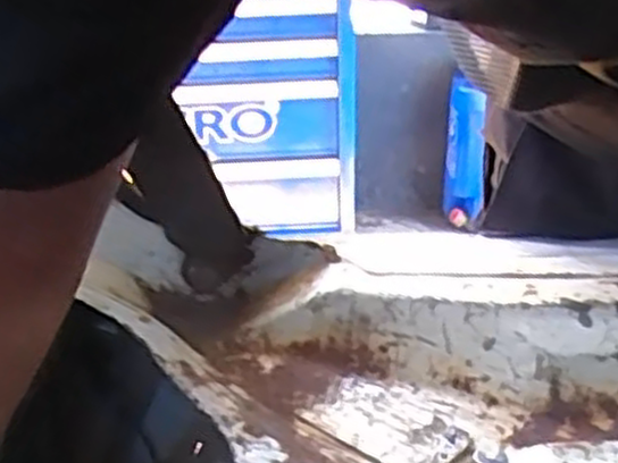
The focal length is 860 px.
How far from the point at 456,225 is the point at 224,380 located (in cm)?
183.9

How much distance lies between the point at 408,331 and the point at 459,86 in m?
1.696

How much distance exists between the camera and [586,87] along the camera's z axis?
0.542 m

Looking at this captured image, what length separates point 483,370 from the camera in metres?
0.509

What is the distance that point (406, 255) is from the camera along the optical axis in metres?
2.361

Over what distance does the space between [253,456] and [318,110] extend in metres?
1.333

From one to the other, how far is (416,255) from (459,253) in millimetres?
120

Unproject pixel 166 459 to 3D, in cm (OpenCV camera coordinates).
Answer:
(-9.2, 14.8, 54.7)

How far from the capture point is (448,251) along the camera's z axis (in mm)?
2339

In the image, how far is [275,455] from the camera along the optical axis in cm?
45.3

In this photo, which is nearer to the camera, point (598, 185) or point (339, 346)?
point (339, 346)

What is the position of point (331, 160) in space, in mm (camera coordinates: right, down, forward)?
(45, -144, 1769)

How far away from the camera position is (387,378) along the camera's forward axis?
51.7 centimetres

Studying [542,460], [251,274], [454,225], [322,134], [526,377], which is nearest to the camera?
[542,460]

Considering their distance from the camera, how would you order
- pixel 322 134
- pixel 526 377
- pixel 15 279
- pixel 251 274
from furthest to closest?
pixel 322 134
pixel 251 274
pixel 526 377
pixel 15 279

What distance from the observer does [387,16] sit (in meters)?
2.304

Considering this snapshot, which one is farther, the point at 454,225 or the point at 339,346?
the point at 454,225

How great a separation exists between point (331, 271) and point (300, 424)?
11.8cm

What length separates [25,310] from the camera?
0.324 m

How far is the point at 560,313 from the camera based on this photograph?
51.9 cm

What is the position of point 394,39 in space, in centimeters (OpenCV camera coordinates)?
(22.9, -51.2, 233.5)

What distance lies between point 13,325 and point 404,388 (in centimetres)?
26.4

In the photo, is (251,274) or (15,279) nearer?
(15,279)
